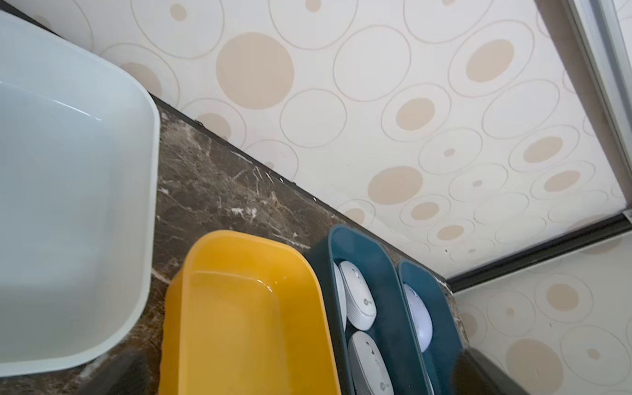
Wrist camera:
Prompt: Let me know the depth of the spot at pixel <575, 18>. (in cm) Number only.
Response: 36.1

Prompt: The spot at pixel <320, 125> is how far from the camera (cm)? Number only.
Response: 48.8

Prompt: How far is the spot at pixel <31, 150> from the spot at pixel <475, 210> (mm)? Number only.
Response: 725

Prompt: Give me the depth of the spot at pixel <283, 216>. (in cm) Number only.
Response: 46.9

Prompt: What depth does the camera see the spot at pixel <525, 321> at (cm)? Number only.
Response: 76.2

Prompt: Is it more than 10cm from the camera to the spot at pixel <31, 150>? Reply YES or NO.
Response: YES

